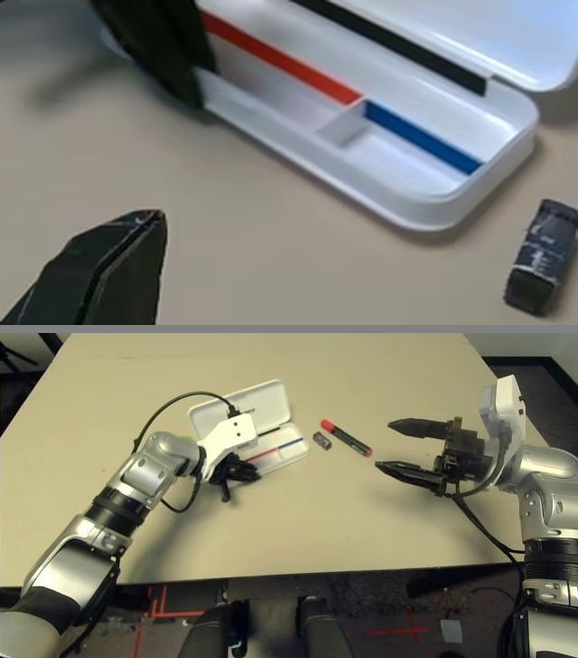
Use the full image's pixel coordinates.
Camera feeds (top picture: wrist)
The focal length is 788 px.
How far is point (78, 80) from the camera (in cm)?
34.8
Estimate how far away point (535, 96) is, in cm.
35.4
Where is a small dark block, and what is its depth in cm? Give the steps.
Position in the image: (544, 256)
Endpoints: (521, 248), (569, 268)
Size in the image = √((569 - 521)² + (268 - 248)²) = 52 px
Actual size ≈ 1.8 cm
Distance from the camera = focal length · actual size / size in the image = 788 · 1.8 / 52 = 27.3 cm
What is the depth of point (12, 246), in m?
0.280
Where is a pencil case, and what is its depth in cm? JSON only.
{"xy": [393, 52], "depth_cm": 36.4}
